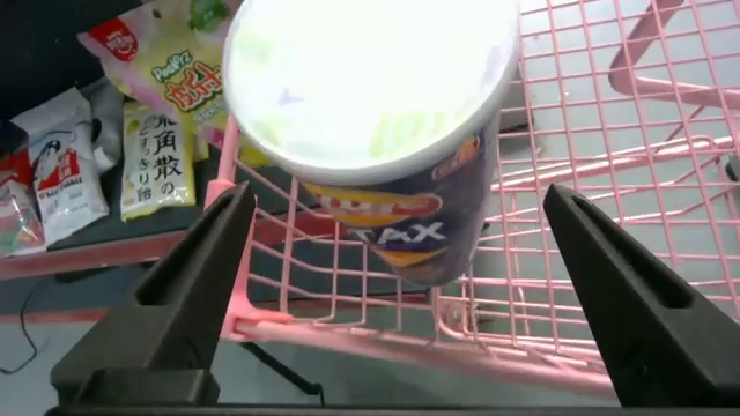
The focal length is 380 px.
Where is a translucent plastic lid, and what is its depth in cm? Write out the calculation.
Position in the image: (361, 75)
Edge pixels: (226, 84), (498, 84)
Span in pixels = 498 − 226 = 272 px
Actual span ≈ 5.8 cm
Depth = focal length × actual span ÷ span in pixels = 380 × 5.8 ÷ 272 = 8.1 cm
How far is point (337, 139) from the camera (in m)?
0.075
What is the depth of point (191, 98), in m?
0.373
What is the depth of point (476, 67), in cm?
7.2
